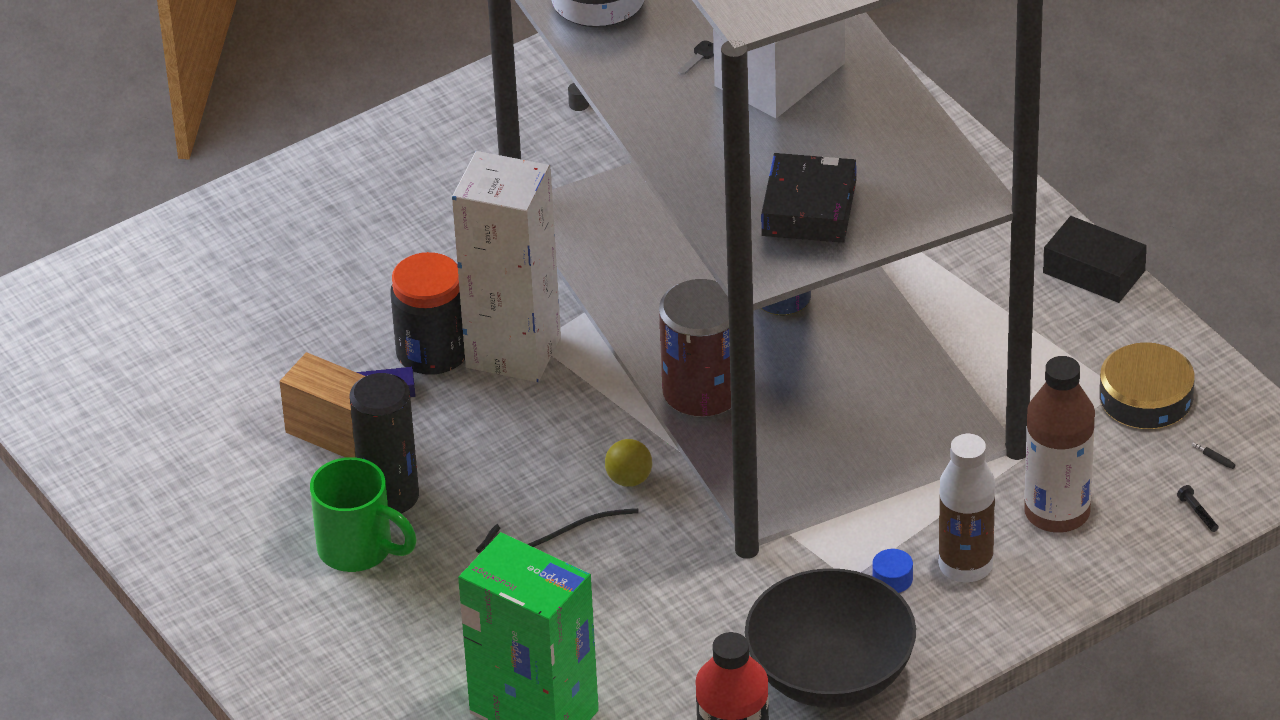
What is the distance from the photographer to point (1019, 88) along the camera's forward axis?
13.230 ft

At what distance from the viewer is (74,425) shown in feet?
14.45

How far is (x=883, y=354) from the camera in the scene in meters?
4.43

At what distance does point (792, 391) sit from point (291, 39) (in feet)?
5.68

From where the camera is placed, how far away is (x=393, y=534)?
4292 mm

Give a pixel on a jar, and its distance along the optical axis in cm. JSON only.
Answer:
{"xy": [427, 313], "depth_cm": 437.8}

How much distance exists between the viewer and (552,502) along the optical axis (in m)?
4.31

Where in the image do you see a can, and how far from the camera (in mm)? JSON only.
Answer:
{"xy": [386, 434], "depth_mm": 4233}

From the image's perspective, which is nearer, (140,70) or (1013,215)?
(1013,215)

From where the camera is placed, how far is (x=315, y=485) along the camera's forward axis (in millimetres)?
4243

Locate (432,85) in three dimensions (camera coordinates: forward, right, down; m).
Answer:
(4.733, -0.204, -0.269)

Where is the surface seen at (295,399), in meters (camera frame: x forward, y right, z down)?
(4.349, -0.311, 0.036)

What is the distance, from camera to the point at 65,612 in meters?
5.28

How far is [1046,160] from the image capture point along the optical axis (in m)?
5.76

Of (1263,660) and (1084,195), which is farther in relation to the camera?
(1084,195)

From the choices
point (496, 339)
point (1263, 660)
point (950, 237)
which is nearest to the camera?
point (950, 237)

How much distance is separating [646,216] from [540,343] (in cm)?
22.8

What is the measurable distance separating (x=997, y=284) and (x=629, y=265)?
0.34m

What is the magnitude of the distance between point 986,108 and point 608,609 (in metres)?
1.76
